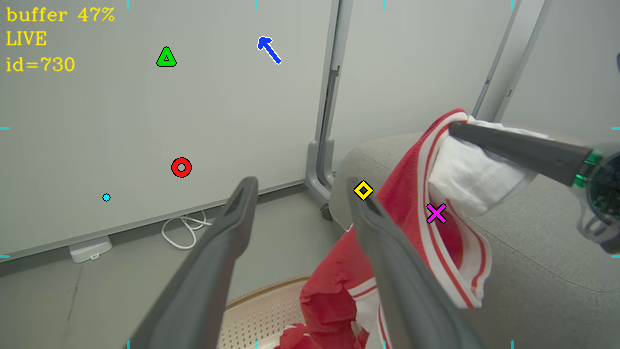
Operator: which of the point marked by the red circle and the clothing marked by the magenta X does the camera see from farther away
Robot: The point marked by the red circle
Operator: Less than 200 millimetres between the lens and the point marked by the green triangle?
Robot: No
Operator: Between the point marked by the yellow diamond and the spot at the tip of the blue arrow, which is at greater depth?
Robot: The spot at the tip of the blue arrow
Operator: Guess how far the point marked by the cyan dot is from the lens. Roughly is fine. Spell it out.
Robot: Five hundred eighty-six millimetres
